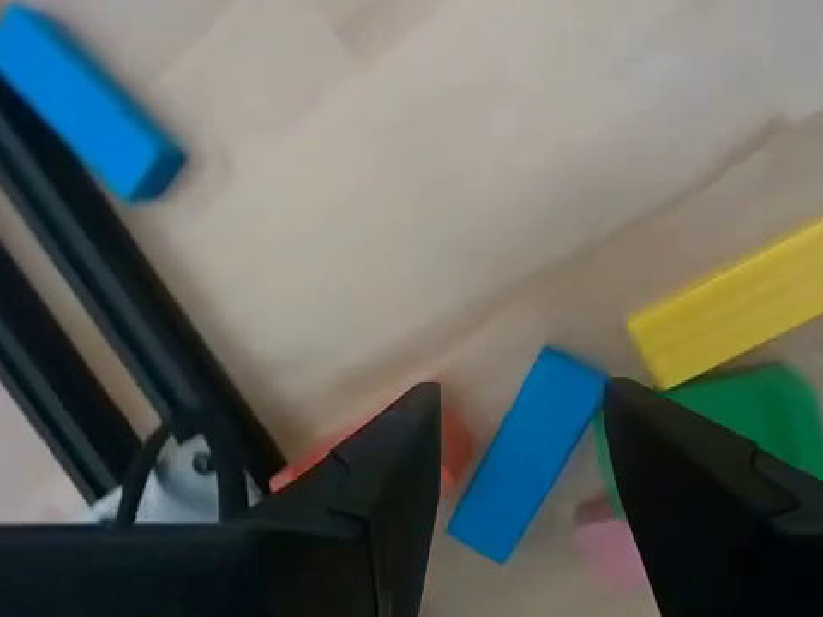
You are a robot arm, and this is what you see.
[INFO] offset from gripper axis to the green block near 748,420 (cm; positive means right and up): 7.3, -3.0
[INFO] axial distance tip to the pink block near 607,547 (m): 0.062
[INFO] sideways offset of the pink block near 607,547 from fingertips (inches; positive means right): 1.6
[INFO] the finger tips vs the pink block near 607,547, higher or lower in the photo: higher
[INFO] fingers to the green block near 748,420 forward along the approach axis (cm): 4.7
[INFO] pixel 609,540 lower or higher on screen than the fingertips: lower
